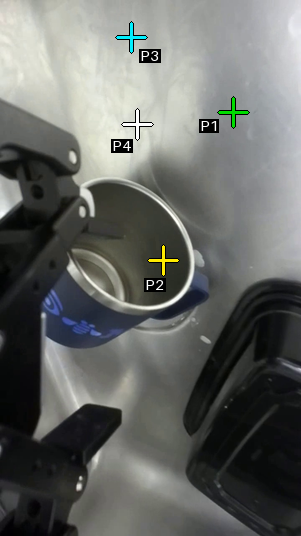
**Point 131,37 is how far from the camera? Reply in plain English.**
About 17.4 centimeters from the camera.

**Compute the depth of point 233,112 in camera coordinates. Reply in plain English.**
16.2 centimeters or so.

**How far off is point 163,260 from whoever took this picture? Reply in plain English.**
Its depth is about 20.8 centimeters.

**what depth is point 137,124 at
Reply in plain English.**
I'd estimate 19.6 centimeters.

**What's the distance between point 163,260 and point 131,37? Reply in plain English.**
Just about 13.1 centimeters.

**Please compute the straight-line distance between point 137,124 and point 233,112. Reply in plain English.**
Best guess: 6.3 centimeters.

